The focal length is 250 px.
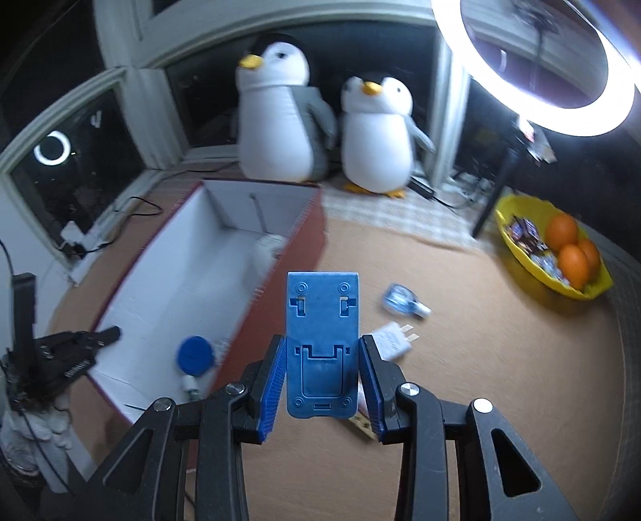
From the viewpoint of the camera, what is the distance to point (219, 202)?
34.6cm

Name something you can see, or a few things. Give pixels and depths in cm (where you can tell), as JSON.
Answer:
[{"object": "yellow fruit dish", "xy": [553, 249]}, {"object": "checked cloth", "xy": [393, 213], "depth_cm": 38.8}, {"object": "bright ring light", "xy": [561, 92]}, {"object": "glass", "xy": [52, 148]}, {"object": "flat blue plastic phone stand", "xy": [323, 345], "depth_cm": 11.2}]

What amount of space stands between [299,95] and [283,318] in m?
0.340

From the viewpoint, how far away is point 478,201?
1.290ft

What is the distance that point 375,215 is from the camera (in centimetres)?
38.7

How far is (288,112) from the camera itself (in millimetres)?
329

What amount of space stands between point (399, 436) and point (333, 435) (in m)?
0.188

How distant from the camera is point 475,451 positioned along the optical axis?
0.047 metres

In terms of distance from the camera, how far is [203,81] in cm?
40.8

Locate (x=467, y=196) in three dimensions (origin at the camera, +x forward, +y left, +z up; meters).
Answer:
(0.404, -0.285, 0.160)

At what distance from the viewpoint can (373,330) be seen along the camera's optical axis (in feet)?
0.907

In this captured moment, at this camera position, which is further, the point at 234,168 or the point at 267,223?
the point at 234,168

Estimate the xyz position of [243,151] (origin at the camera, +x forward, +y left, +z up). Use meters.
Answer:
(0.403, 0.146, 0.237)

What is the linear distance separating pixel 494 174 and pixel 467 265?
0.559ft

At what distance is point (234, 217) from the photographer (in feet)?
1.202

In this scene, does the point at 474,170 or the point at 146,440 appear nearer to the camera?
the point at 146,440

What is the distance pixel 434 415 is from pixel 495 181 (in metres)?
0.414

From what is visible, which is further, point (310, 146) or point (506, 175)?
point (310, 146)
